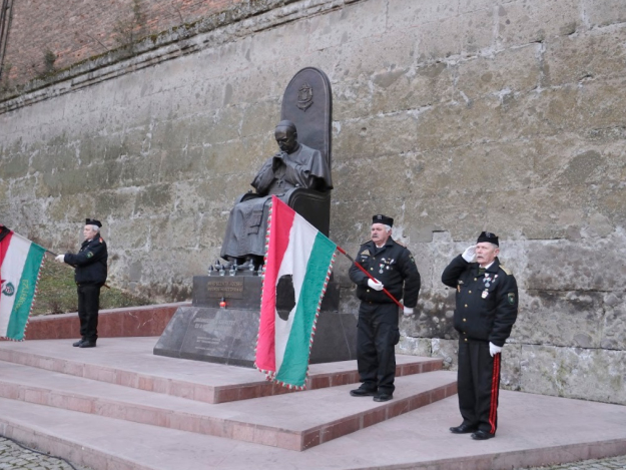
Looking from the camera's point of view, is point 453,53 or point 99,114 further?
point 99,114

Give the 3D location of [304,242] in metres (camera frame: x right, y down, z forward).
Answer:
(-0.07, 0.06, 5.34)

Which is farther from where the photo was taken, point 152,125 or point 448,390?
point 152,125

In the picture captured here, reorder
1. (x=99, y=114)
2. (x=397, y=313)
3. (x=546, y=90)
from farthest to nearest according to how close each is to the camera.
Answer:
(x=99, y=114) → (x=546, y=90) → (x=397, y=313)

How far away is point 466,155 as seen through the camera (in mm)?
7455

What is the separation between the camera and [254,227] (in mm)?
6968

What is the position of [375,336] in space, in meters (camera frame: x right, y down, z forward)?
(0.51, 0.84, 5.44)

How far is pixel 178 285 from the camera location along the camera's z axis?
1043cm

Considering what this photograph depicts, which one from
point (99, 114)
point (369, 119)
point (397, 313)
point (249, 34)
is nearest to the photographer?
point (397, 313)

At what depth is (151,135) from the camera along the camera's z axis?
11464 millimetres

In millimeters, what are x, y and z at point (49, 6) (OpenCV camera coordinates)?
(-6013, -5212, 14890)

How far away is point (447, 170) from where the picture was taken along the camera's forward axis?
759 cm

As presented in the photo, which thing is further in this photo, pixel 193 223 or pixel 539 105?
pixel 193 223

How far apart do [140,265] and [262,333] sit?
6758mm

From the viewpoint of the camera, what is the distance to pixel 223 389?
4916mm

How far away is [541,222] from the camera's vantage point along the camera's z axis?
6757 millimetres

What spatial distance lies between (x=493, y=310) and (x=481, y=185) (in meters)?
2.87

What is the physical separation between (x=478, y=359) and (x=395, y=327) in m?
0.85

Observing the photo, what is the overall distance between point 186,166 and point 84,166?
2973 millimetres

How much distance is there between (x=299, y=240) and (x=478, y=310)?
1506 mm

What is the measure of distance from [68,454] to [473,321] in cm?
285

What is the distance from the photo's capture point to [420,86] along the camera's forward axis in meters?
8.01

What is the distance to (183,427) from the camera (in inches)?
178
